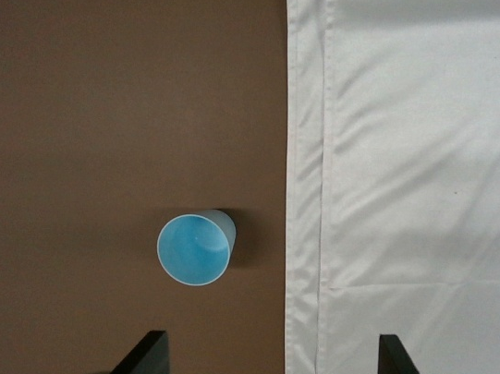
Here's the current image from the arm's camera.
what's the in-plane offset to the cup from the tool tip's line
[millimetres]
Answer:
116 millimetres left, 2 millimetres up.
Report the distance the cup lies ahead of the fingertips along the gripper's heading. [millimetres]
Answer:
286 millimetres.
